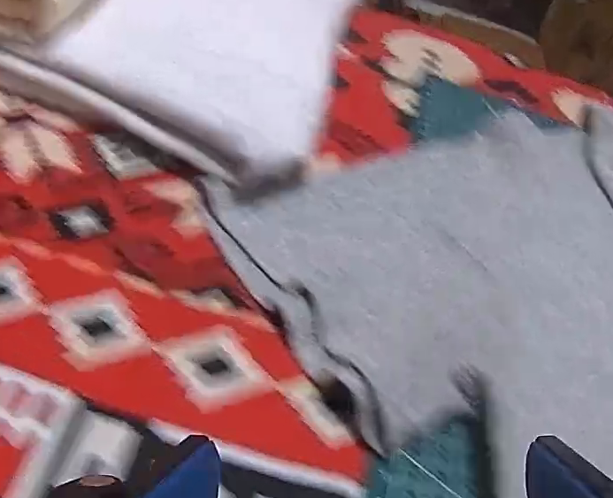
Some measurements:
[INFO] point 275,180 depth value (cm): 30.4
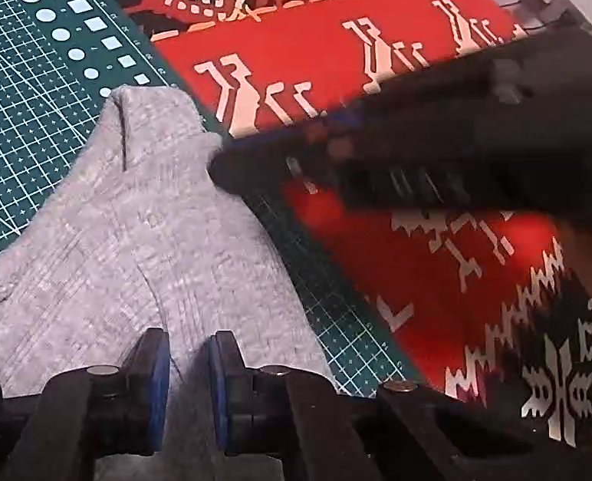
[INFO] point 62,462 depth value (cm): 6.6
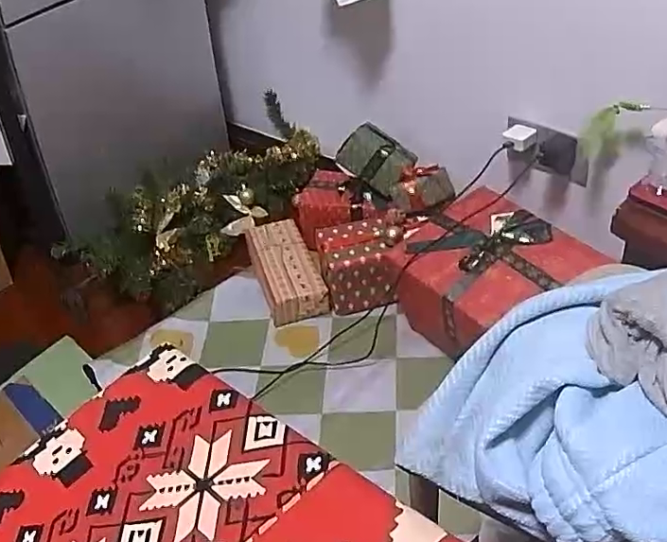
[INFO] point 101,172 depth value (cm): 163.4
